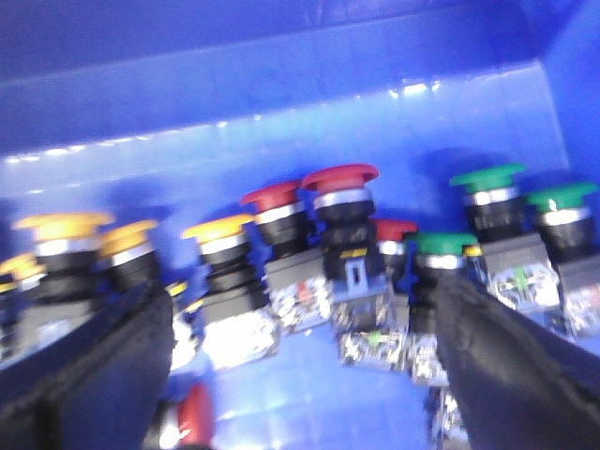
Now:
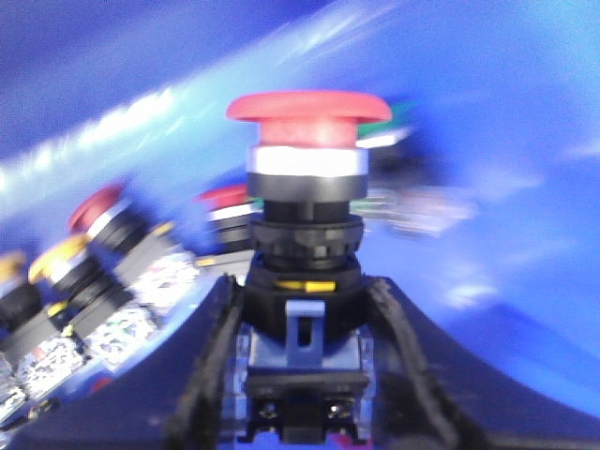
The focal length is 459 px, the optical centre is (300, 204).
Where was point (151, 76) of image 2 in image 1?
[358, 67]
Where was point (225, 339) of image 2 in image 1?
on the gripper
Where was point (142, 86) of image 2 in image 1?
[345, 75]
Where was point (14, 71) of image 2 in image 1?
[234, 12]
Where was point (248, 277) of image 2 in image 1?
on the gripper
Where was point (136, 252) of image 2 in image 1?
[293, 256]
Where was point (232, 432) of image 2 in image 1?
on the gripper
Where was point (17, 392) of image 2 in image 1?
hidden
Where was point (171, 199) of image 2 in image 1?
hidden
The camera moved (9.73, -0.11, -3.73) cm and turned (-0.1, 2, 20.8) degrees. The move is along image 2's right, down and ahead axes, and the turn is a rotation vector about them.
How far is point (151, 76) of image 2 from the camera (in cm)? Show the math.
Same point in image 1: (358, 67)
Lens distortion: small
With the camera's turn undone = (358, 67) rotated by (0.1, -2, -20.8) degrees = (290, 58)
Disparity in x = 290 - 151 = 139 px
Pixels from centre = 290 - 300 = -10 px
Depth = (focal length * move right - pixels from centre * move ahead) / disparity = (459 * 9.73 - (-10) * (-3.73)) / 139 = (4466.07 - 37.3) / 139 = 4428.77 / 139 = 31.9 cm
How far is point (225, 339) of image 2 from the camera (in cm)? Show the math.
Same point in image 1: it moves with the camera, so can't triangulate
Depth by eye: about 8.8 cm
